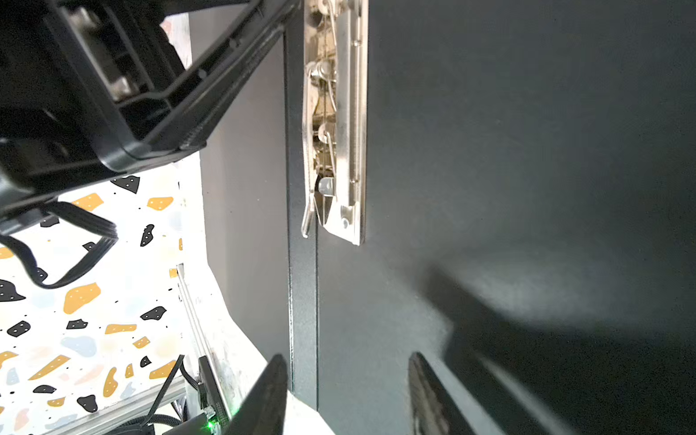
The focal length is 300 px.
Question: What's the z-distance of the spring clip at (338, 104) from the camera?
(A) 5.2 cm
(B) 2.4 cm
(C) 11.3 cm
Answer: (C)

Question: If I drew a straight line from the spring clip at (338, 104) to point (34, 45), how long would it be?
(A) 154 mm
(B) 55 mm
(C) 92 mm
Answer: (C)

